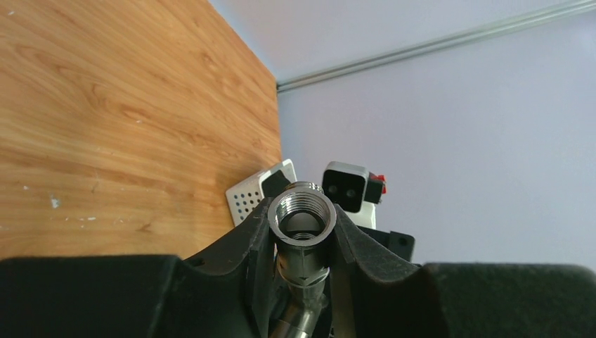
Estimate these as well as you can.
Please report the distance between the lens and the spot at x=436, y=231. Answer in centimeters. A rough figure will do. 81 centimeters
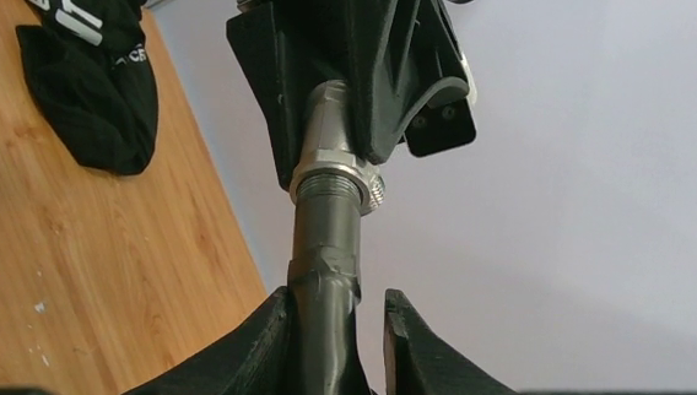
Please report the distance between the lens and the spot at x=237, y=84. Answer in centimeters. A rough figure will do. 91 centimeters
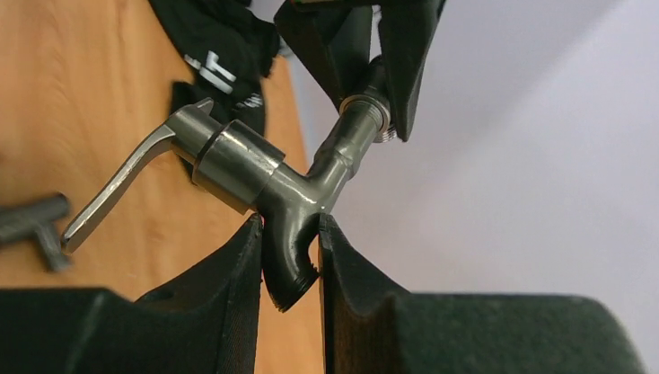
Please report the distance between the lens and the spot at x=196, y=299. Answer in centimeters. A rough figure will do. 7 centimeters
